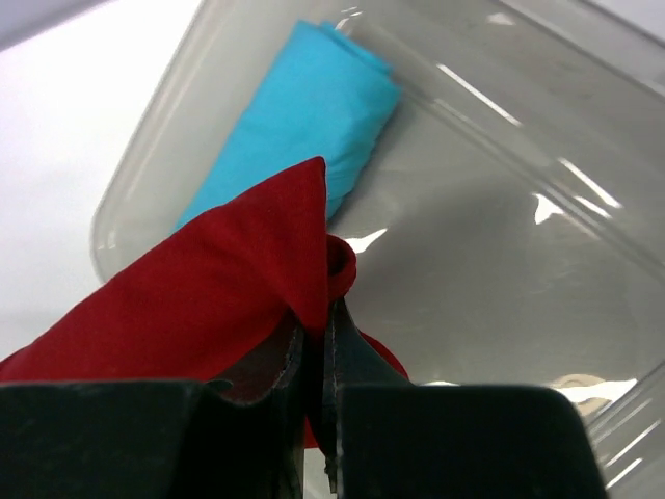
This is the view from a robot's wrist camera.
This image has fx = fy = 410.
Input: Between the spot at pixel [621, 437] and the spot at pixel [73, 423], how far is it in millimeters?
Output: 325 mm.
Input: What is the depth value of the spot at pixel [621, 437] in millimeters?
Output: 261 mm.
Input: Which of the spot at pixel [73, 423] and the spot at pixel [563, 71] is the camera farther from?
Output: The spot at pixel [563, 71].
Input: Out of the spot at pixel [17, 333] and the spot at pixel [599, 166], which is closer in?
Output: The spot at pixel [599, 166].
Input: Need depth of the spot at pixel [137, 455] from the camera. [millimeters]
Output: 31 mm.
